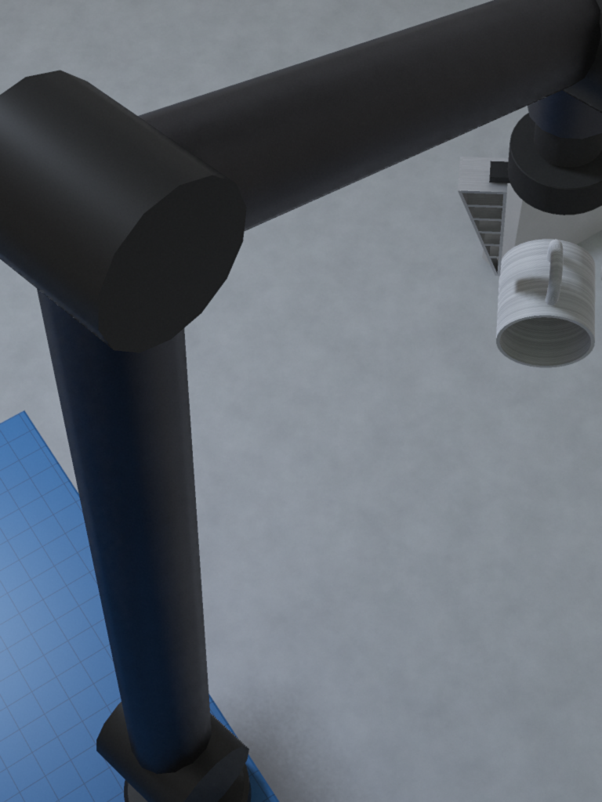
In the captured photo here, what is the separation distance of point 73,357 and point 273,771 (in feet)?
4.244

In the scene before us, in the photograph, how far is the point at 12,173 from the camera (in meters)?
0.486

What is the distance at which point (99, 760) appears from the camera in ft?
3.672

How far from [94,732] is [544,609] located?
2.943ft

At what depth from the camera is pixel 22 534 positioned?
4.083ft

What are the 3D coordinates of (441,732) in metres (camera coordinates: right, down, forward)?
(0.196, 0.463, 1.752)

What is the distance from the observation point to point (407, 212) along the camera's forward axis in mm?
2272

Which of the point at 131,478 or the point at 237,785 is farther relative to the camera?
the point at 237,785

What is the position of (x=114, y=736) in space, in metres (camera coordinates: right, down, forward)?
(-0.144, 0.258, 0.965)

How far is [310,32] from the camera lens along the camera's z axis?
254.1 cm

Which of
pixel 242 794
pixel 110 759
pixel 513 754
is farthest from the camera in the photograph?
pixel 513 754

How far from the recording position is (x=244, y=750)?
3.216 feet

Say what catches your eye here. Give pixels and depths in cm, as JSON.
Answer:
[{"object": "mug", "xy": [546, 293], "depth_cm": 101.4}]

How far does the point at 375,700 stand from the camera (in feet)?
5.838

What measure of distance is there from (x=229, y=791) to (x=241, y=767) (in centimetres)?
7.7

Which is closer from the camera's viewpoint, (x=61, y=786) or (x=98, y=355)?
(x=98, y=355)

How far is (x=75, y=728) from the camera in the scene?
113.6 cm

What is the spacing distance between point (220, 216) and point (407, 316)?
1.658 m
